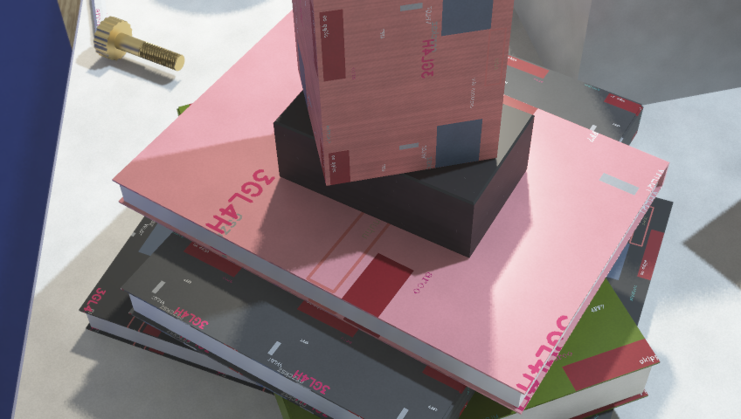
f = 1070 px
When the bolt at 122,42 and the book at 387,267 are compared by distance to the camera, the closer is the book.
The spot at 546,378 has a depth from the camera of 43.2 centimetres.
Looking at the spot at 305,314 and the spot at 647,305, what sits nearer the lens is the spot at 305,314.
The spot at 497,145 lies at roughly 41.2 centimetres from the camera.
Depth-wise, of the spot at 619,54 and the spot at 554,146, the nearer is the spot at 554,146.
